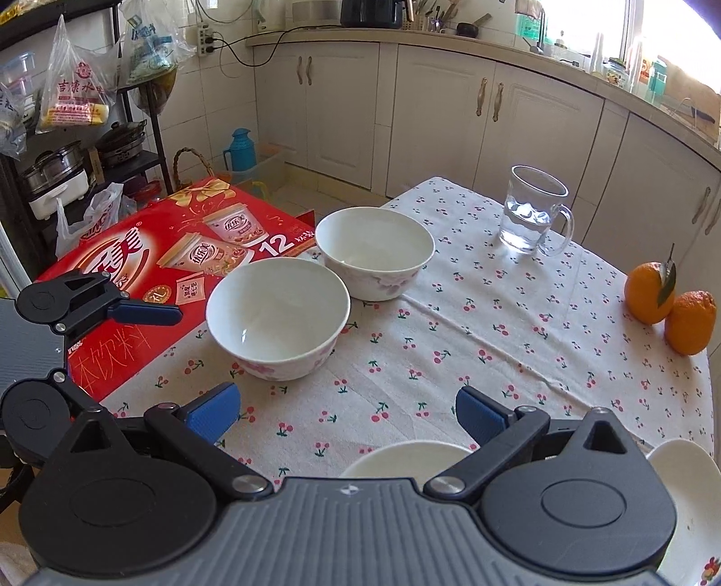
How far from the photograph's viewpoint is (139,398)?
23.8cm

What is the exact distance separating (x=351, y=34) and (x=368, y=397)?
136.0 centimetres

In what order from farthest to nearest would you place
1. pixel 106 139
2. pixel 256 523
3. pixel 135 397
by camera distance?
pixel 106 139 > pixel 135 397 > pixel 256 523

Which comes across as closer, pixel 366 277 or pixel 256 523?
pixel 256 523

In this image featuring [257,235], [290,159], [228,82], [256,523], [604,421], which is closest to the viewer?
[256,523]

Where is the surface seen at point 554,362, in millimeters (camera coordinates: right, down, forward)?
(201, 51, 282)

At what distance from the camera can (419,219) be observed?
44.0cm

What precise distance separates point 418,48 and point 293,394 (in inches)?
48.56

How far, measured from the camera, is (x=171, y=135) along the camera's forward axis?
129.0cm

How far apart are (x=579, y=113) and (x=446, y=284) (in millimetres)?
921

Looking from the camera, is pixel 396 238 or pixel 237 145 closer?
pixel 396 238

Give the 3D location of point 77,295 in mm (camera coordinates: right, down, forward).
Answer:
(-186, -10, 174)

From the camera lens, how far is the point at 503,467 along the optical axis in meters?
0.062

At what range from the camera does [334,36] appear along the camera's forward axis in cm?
103.2

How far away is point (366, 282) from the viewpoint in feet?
0.940

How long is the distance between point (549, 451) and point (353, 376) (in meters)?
0.202

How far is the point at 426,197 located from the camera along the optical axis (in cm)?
48.8

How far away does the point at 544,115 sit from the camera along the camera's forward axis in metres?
0.809

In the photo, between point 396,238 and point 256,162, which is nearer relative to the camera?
point 396,238

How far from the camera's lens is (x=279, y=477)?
20.8 cm

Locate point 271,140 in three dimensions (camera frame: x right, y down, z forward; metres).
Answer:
(-0.436, -0.947, 1.671)

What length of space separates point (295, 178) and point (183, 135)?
2.142ft

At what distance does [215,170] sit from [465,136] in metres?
1.204
